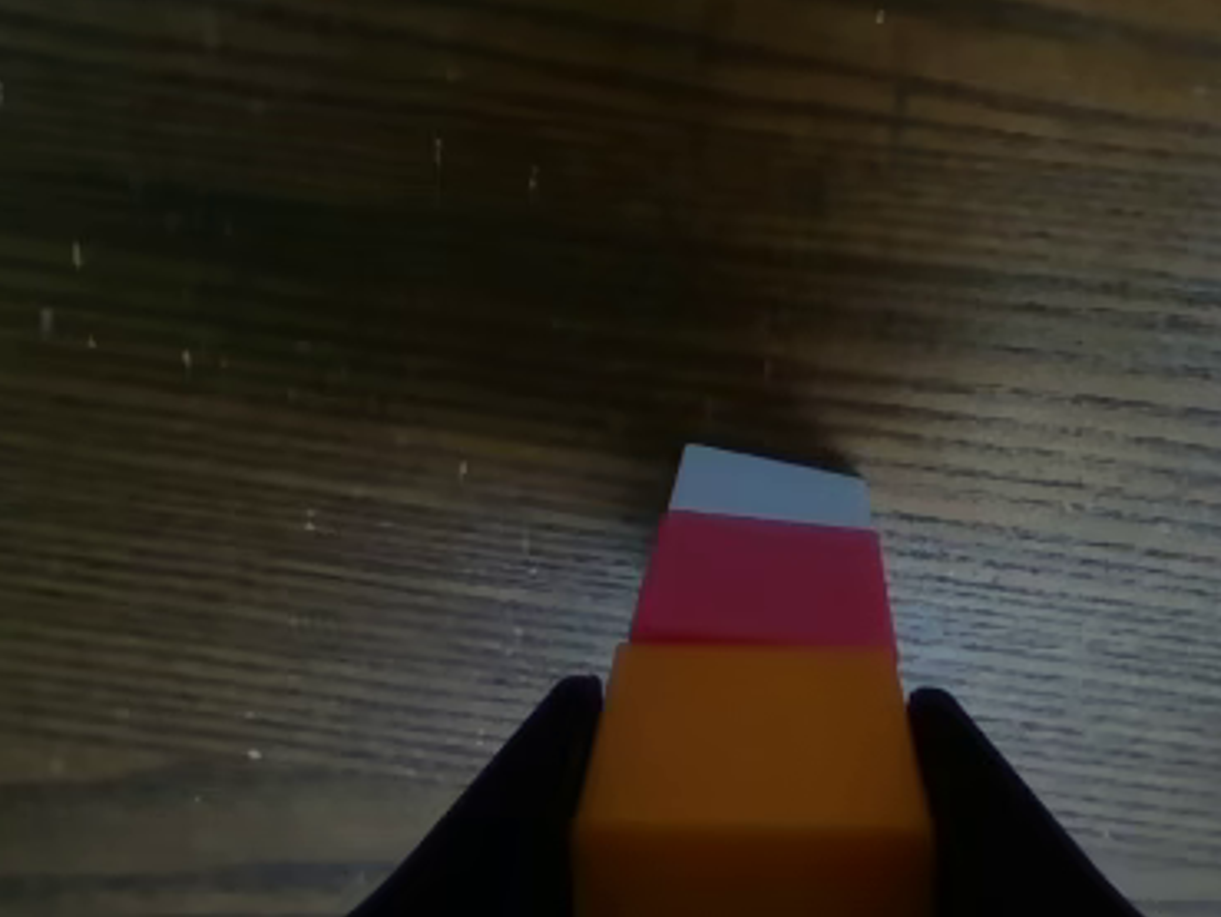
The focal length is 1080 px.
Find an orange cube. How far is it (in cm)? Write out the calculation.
Position in the image: (752, 832)
Opposite edges: (584, 797), (924, 797)
Span in pixels = 924 - 584 = 340 px
Real span ≈ 2.5 cm
Depth = focal length × real span / span in pixels = 1080 × 2.5 / 340 = 7.9 cm
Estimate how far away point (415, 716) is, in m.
0.166
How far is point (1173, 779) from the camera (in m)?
0.162
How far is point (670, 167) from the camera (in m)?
0.142
